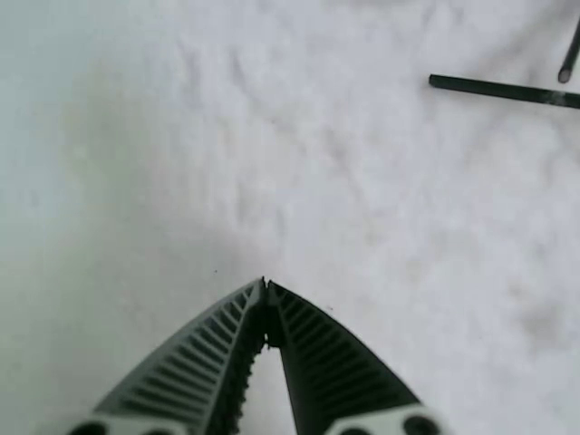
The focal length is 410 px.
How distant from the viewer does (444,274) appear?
145 millimetres

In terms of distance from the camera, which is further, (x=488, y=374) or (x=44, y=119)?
(x=44, y=119)

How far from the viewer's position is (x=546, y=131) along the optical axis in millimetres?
139

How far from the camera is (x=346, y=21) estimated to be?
6.17 inches

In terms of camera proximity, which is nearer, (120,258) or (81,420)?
(81,420)

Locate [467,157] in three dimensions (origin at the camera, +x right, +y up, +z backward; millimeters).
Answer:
(62, 21, -145)

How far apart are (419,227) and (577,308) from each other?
56mm

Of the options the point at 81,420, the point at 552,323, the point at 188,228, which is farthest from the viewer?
the point at 188,228

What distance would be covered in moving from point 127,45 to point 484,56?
0.475ft

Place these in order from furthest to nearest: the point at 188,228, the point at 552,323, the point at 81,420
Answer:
the point at 188,228 → the point at 552,323 → the point at 81,420

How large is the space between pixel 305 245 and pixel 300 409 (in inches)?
3.03

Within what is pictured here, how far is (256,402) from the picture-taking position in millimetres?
159

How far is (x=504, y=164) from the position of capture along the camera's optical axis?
0.465 ft

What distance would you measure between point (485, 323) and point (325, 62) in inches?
4.38

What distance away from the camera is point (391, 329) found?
14.8 cm

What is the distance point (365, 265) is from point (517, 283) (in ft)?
0.17

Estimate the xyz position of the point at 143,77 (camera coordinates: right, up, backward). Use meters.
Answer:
(-0.063, 0.060, -0.176)

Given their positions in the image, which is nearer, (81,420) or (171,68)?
(81,420)

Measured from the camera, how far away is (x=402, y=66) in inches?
5.95

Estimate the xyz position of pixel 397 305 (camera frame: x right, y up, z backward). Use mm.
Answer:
(39, -32, -148)

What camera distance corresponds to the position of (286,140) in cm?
16.0

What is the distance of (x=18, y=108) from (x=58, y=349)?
112mm

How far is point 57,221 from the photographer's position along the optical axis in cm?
18.3
